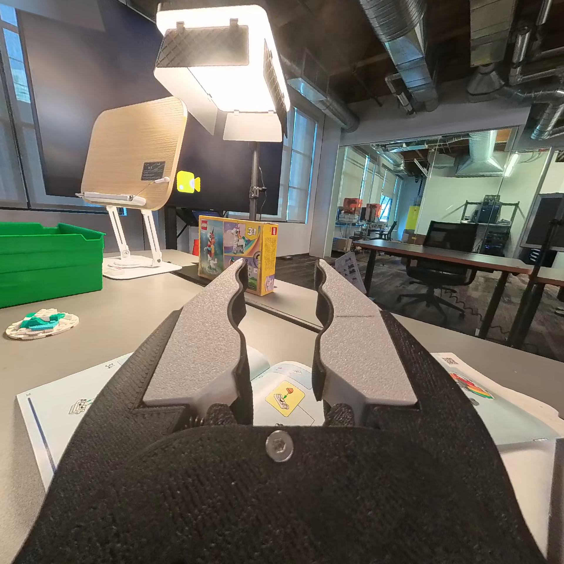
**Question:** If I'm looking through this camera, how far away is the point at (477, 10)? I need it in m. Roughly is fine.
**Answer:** 2.17 m

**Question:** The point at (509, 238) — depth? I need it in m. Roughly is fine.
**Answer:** 4.57 m

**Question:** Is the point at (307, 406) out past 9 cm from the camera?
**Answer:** yes

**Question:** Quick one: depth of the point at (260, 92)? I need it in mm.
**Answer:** 554 mm

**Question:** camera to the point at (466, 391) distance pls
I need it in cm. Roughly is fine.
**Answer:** 24 cm

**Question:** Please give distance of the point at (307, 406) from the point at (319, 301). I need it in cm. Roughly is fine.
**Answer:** 12 cm

